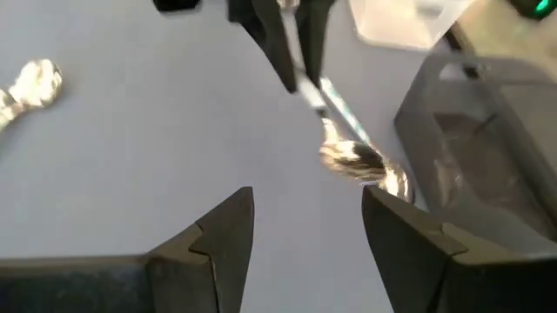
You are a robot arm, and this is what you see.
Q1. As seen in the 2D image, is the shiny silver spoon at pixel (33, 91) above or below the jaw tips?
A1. above

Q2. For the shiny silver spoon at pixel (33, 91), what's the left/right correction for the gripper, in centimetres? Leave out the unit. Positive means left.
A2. 24.8

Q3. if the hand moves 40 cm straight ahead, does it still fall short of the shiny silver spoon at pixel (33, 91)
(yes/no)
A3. no

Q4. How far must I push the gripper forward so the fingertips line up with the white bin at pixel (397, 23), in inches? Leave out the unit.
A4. 13.5

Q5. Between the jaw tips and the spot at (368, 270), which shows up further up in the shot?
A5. the jaw tips

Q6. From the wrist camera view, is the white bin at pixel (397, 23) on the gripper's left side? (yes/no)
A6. no

